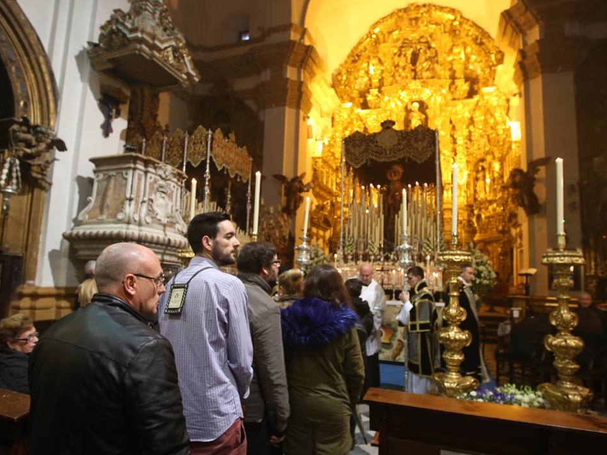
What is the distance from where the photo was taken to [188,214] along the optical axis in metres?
6.31

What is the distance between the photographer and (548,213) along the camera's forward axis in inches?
355

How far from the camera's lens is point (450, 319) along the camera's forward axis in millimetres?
2819

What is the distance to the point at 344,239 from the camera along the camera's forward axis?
974 centimetres

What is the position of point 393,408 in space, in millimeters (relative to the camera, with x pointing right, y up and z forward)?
(613, -1236, 2833)

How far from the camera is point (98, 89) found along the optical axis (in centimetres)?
546

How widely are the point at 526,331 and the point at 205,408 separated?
541 centimetres

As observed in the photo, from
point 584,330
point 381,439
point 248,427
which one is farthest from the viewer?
point 584,330

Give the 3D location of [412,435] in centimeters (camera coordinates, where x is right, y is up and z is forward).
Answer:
(73, -140, 281)

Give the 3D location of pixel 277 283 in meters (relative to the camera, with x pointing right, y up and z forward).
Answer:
(-0.22, -0.49, 3.64)

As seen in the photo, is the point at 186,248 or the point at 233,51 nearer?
the point at 186,248

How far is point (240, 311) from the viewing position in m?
2.04

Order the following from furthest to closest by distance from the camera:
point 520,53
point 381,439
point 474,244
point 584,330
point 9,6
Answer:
1. point 474,244
2. point 520,53
3. point 584,330
4. point 9,6
5. point 381,439

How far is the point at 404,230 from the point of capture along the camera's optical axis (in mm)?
5222

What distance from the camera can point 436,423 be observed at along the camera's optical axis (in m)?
2.75

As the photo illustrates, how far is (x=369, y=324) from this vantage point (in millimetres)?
4661

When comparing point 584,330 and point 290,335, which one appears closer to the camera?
point 290,335

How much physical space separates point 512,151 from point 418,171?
8.07 ft

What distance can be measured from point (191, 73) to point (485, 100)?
995cm

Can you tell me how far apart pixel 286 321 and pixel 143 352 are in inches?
55.7

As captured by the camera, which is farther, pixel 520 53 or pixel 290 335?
pixel 520 53

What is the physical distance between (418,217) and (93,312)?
8.50 metres

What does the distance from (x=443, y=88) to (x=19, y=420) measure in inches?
551
